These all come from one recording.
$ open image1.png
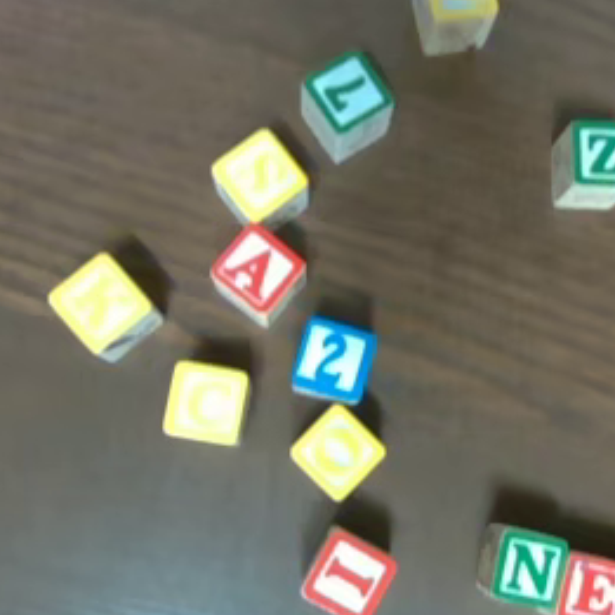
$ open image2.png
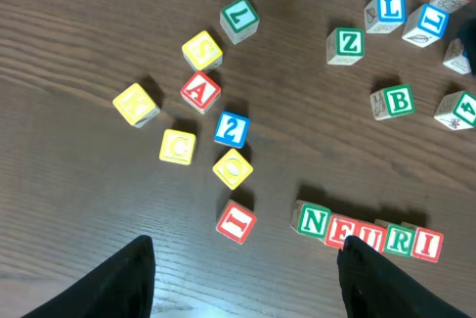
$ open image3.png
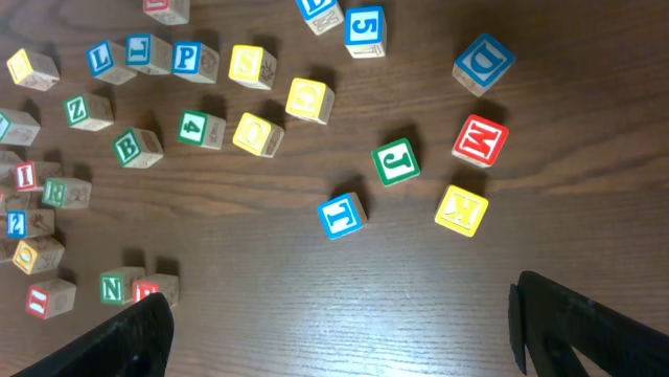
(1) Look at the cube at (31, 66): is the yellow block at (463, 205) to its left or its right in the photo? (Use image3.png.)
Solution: right
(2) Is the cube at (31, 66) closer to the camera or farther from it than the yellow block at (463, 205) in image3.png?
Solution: farther
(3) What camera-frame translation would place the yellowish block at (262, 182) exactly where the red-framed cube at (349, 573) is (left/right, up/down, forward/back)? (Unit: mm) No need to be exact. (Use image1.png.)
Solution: right by 37 mm; down by 162 mm; back by 4 mm
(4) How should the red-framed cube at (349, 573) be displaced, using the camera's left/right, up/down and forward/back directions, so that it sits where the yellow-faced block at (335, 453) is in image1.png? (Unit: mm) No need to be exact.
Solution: left by 6 mm; up by 49 mm; forward by 2 mm
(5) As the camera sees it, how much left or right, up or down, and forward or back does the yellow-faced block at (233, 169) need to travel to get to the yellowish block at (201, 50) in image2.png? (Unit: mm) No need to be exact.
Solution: left by 31 mm; up by 117 mm; forward by 5 mm
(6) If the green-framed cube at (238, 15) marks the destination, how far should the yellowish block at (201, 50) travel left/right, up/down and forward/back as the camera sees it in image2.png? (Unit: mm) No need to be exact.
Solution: right by 36 mm; up by 37 mm; forward by 5 mm
